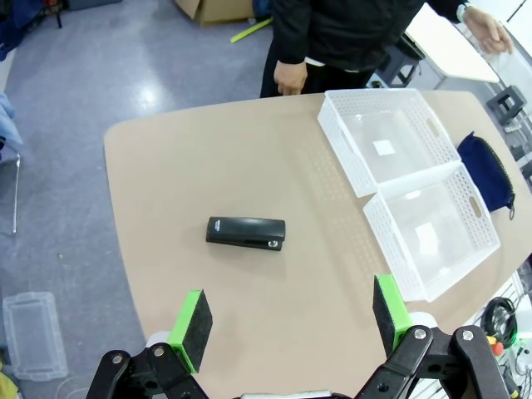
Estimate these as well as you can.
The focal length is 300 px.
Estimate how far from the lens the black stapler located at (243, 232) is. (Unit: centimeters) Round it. 43 cm
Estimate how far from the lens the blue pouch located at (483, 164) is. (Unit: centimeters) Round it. 65 cm
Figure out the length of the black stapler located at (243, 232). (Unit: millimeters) 113 mm
